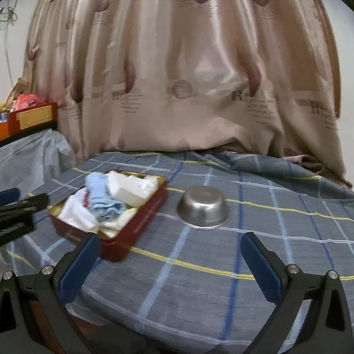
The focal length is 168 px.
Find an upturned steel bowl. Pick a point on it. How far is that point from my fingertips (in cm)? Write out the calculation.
Where the fingertips would meet: pixel (172, 231), depth ≈ 12.9 cm
Upturned steel bowl: pixel (203, 208), depth ≈ 32.2 cm
Ahead = object depth - fingertip depth = 32.2 - 12.9 = 19.3 cm
Right of the fingertips ≈ 6.2 cm
Down from the fingertips ≈ 1.0 cm
Straight-line distance = √(ahead² + right² + down²) = √(19.3² + 6.2² + 1.0²) = 20.3 cm
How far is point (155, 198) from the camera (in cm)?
34.7
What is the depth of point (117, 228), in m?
0.278
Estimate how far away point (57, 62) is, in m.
0.654
